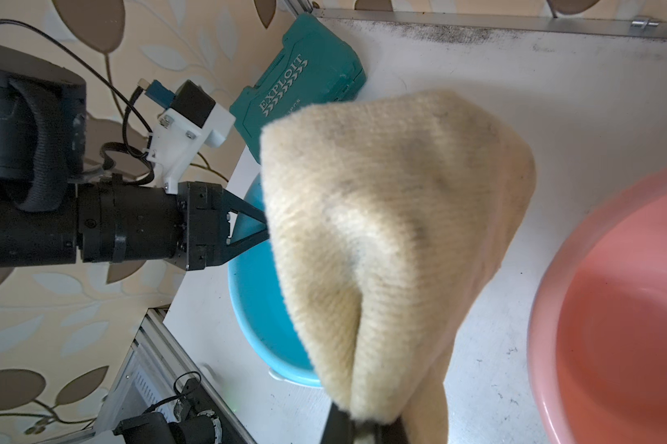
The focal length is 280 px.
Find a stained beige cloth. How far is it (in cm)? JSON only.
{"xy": [400, 182], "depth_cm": 6.2}
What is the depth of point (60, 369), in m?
0.549
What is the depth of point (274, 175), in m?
0.067
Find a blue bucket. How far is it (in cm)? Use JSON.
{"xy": [253, 283], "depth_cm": 28.9}
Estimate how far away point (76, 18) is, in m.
0.386
